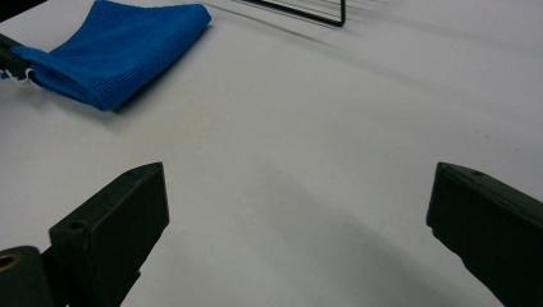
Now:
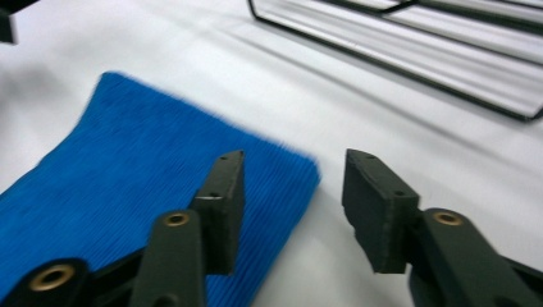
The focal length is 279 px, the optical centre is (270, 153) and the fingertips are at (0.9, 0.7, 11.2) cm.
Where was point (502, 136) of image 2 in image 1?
[327, 33]
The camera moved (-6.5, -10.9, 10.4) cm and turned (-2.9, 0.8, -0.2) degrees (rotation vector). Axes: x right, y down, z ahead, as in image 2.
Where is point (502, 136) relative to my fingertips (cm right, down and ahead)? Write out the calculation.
In image 1: (327, 33)
Lens distortion: small
Without the rotation = (327, 33) rotated by (2.9, -0.8, 0.2) degrees = (325, 16)
Parallax in x = 325 - 502 = -177 px
Pixels from centre = 325 - 270 = 55 px
Depth = (focal length * move right - pixels from centre * move ahead) / parallax = (279 * (-6.5) - 55 * 10.4) / (-177) = (-1813.5 - 572) / (-177) = -2385.5 / (-177) = 13.5 cm
Right of the camera = (x - centre x) * depth / focal length = (502 - 270) * 13.5 / 279 = 11.2 cm
Down from the camera = (y - centre y) * depth / focal length = (136 - 153) * 13.5 / 279 = -0.8 cm
Offset = (right, down, depth) - fingertips = (11.2, -0.8, 13.5) - (0.9, 0.7, 11.2) = (10.3, -1.5, 2.3) cm
If I closed now, would that point be between the fingertips? no
